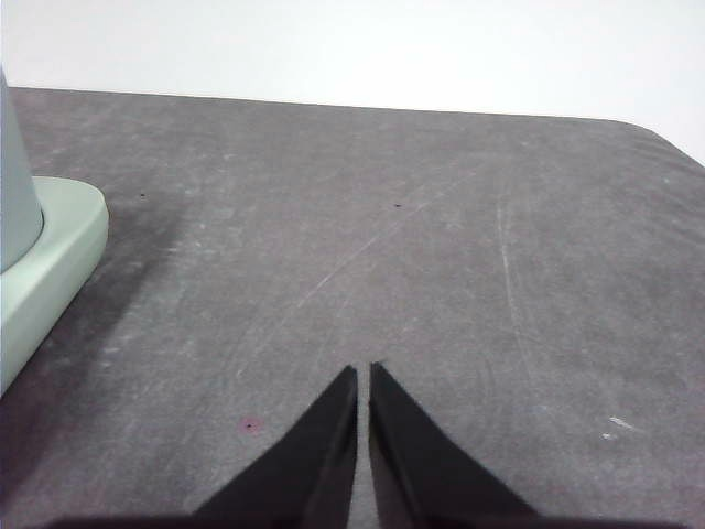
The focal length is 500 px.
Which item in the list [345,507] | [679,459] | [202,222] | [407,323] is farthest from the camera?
[202,222]

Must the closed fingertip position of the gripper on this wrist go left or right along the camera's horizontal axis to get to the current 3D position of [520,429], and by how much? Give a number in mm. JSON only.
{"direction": "right", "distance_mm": 81}

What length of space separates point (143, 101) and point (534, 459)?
0.62 metres

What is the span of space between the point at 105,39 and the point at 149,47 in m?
0.06

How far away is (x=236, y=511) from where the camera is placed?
6.7 cm

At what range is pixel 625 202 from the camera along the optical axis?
493mm

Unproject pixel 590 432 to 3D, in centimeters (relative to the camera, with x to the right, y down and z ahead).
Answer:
(11.9, 8.8, 25.8)

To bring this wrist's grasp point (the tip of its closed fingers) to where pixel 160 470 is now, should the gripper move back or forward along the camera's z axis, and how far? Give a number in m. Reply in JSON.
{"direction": "forward", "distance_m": 0.101}

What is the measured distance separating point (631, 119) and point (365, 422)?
651mm

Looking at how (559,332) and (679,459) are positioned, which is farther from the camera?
(559,332)

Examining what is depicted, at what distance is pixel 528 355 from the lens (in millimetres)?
303

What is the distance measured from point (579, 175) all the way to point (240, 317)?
410 mm

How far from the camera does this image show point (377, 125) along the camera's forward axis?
0.64 metres

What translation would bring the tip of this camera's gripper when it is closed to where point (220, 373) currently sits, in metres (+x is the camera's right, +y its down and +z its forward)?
(-0.078, 0.031, 0.150)

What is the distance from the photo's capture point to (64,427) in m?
0.24

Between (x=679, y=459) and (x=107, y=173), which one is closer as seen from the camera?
(x=679, y=459)

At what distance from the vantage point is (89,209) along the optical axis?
0.30 meters

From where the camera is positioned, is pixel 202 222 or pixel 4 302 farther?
pixel 202 222

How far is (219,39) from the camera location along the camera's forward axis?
642mm

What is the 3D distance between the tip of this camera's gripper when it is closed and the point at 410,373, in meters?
0.17

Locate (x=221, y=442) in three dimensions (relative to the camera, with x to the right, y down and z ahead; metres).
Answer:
(-0.066, 0.086, 0.238)

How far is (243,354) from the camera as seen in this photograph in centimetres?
28.6

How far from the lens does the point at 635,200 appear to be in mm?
499

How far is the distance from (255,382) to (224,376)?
0.058 ft

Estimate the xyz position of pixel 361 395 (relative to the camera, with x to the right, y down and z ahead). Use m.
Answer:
(0.000, 0.071, 0.268)

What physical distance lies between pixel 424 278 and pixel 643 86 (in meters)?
0.53

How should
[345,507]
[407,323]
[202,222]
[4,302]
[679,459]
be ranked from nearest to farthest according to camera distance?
1. [345,507]
2. [4,302]
3. [679,459]
4. [407,323]
5. [202,222]
